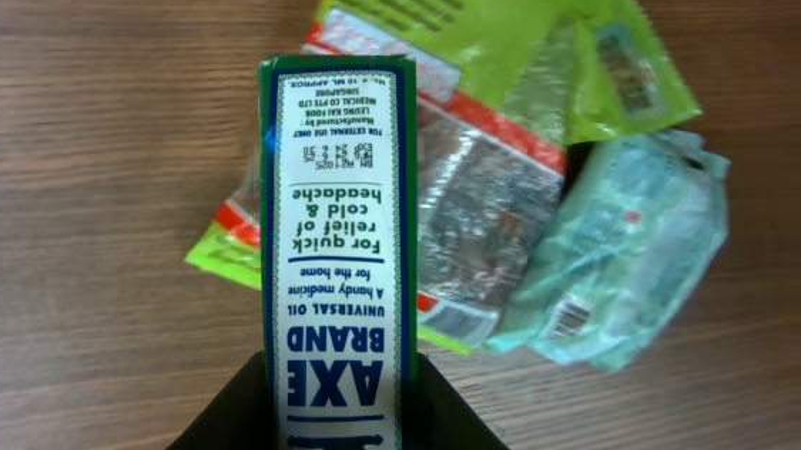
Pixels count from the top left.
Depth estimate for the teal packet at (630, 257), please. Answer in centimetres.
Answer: 20.5 centimetres
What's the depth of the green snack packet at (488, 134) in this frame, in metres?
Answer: 0.172 metres
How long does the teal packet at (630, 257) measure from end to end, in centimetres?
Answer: 12.1 centimetres
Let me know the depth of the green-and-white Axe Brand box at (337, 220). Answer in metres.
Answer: 0.077 metres
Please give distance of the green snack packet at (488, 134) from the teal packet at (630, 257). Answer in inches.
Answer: 3.8 inches
